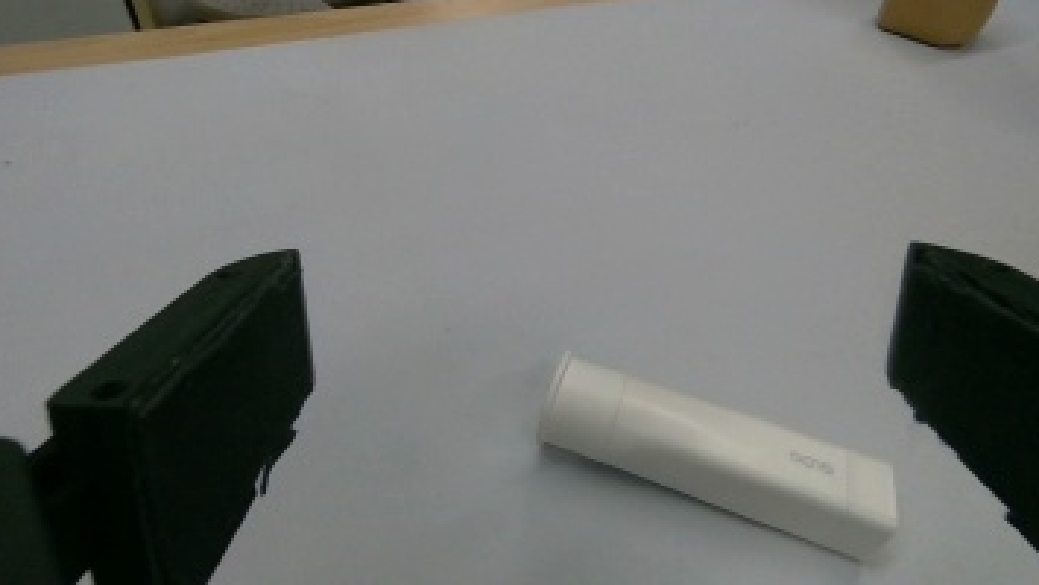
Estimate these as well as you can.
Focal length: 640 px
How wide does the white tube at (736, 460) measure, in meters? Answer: Probably around 0.024 m.
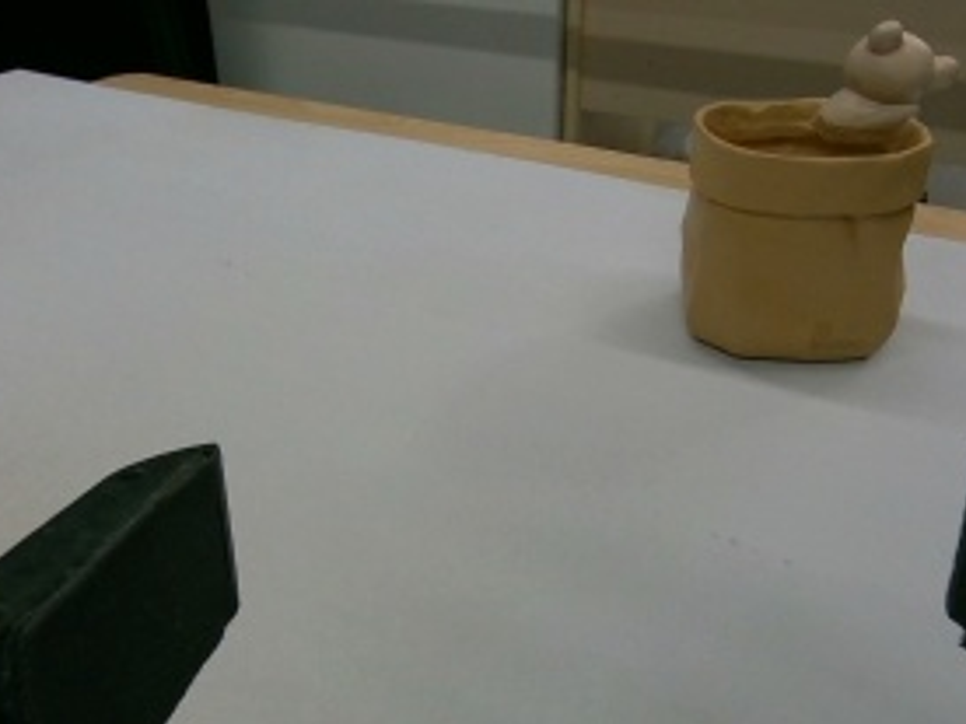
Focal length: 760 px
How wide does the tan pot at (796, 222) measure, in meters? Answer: Probably around 0.070 m.
